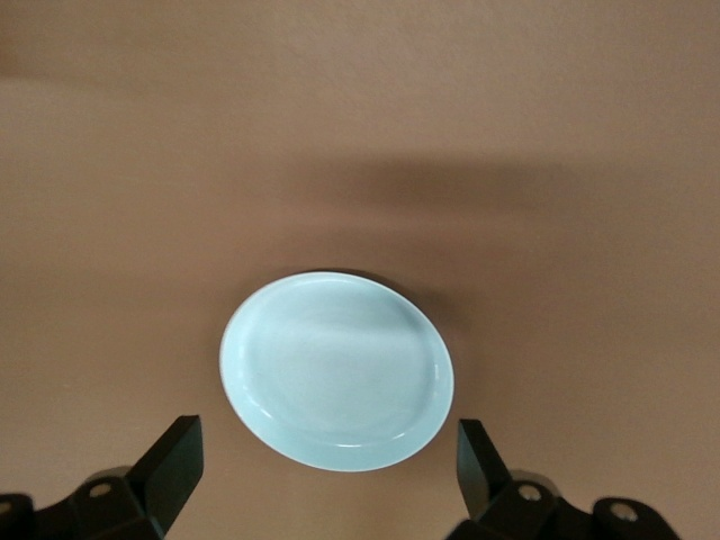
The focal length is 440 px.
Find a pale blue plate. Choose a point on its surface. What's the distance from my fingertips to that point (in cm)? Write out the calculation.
Where the fingertips would meet: at (334, 430), depth ≈ 16.4 cm
Pale blue plate: at (335, 370), depth ≈ 36.0 cm
Forward = object depth - fingertip depth = 36.0 - 16.4 = 19.6 cm
Right of the fingertips ≈ -1.2 cm
Down from the fingertips ≈ 2.2 cm
Straight-line distance = √(forward² + right² + down²) = √(19.6² + (-1.2)² + 2.2²) = 19.8 cm
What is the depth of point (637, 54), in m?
0.256
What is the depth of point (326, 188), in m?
0.311
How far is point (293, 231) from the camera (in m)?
0.326
